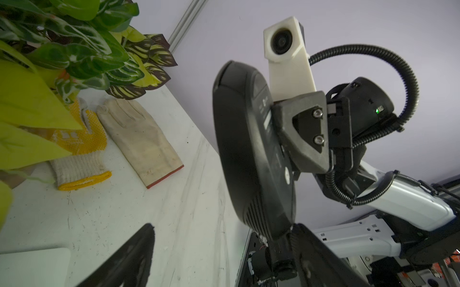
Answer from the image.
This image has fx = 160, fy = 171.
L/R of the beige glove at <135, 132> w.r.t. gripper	Left
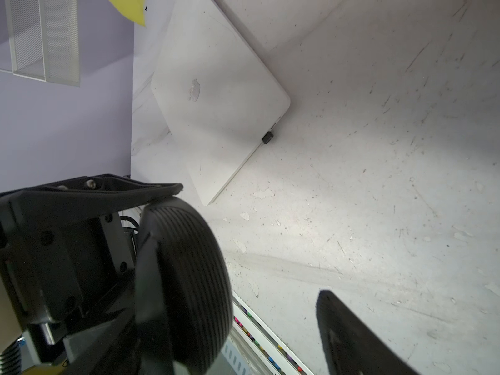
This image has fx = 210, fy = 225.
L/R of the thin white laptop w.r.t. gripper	Left
